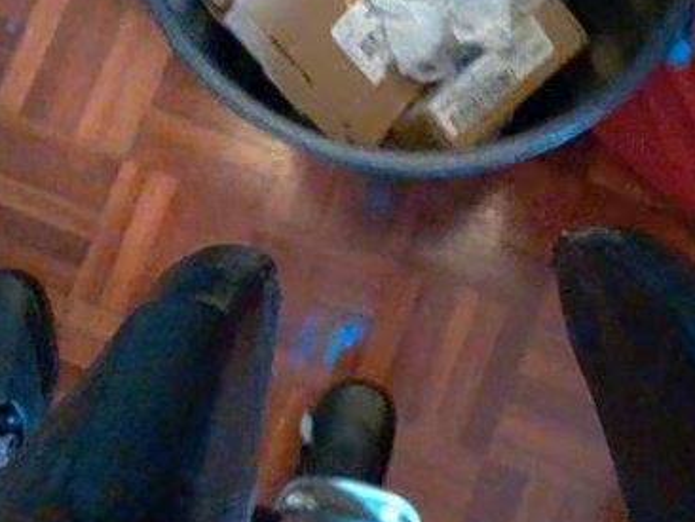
* **far object point (2, 255) vs point (416, 25):** point (2, 255)
* **point (135, 80) depth value:** 0.663 m
* **sensor-to-point (116, 205) distance:** 0.663 m
* **point (48, 234) distance to camera:** 0.667 m
